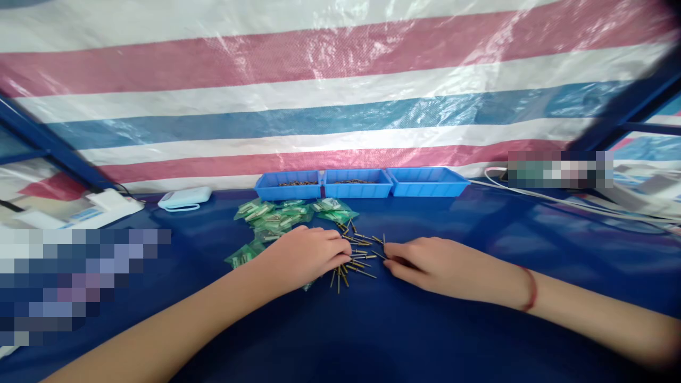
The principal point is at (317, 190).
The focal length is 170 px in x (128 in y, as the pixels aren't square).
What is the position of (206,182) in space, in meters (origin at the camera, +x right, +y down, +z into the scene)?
(-0.329, -0.031, 0.495)

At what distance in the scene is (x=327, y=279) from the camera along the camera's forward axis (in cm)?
21.5

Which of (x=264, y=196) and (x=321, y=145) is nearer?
(x=264, y=196)

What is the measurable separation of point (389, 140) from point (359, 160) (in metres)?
0.09

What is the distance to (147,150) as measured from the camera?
427 millimetres

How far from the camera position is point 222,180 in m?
0.49

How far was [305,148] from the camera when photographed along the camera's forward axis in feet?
1.45

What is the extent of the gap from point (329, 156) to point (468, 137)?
1.064 ft

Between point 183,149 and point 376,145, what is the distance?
0.49m

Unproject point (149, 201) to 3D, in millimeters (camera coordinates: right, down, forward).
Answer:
(-428, 40, 427)

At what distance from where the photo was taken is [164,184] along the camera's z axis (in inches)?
19.27

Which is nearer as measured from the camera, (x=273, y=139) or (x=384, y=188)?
(x=384, y=188)

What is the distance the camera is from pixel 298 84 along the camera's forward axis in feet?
1.02

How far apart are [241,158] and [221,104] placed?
0.537ft

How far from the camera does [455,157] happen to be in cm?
42.5

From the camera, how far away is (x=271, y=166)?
46.9cm

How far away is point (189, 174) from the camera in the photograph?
1.604ft

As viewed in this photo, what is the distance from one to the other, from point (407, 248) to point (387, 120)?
358 millimetres

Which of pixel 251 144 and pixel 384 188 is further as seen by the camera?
pixel 251 144

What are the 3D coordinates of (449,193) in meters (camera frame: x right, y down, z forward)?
(0.285, 0.009, 0.366)

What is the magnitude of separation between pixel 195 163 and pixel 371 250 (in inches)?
20.34
